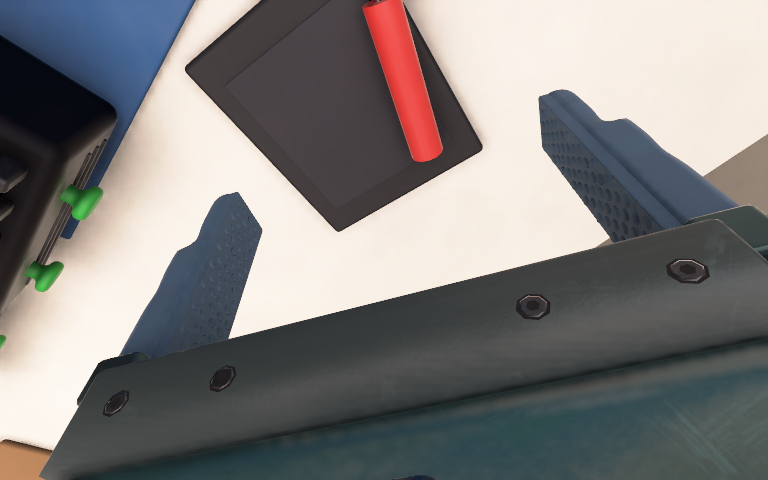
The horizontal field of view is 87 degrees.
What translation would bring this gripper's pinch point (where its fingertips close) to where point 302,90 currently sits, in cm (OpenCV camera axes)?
(-4.4, -5.2, 6.3)

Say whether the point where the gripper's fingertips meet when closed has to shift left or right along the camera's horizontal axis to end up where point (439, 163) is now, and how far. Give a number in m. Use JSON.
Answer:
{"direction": "right", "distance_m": 0.032}

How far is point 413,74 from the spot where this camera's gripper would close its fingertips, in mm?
72

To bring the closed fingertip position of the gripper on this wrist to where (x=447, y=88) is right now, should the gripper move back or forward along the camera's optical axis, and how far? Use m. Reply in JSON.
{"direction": "forward", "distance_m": 0.067}

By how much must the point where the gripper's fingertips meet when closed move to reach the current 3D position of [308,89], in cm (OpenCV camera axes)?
(-4.1, -5.3, 6.3)

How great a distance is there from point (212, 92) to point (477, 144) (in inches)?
5.85

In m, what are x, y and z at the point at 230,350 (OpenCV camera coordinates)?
(-0.027, 0.019, 0.071)

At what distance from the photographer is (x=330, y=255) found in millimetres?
296

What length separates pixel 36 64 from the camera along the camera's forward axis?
198 millimetres

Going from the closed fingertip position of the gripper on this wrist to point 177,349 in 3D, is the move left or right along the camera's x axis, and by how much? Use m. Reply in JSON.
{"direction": "left", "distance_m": 0.052}

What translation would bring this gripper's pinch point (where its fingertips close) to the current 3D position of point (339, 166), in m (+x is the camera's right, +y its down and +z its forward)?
(-0.027, -0.018, 0.092)

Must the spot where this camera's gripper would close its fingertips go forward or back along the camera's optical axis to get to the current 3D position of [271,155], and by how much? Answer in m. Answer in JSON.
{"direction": "forward", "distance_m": 0.088}

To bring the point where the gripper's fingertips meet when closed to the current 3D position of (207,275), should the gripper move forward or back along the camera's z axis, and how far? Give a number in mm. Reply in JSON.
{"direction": "back", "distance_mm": 29}

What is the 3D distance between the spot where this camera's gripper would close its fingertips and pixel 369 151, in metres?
0.091

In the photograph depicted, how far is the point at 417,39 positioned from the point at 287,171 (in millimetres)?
104

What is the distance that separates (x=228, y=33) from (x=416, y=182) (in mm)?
128

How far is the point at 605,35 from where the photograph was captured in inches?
8.24

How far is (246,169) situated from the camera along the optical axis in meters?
0.250

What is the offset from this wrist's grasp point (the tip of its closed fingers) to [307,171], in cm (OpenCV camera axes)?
(-4.7, -1.5, 9.3)

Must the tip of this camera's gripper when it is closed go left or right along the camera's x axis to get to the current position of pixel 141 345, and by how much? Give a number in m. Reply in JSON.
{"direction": "left", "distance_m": 0.061}
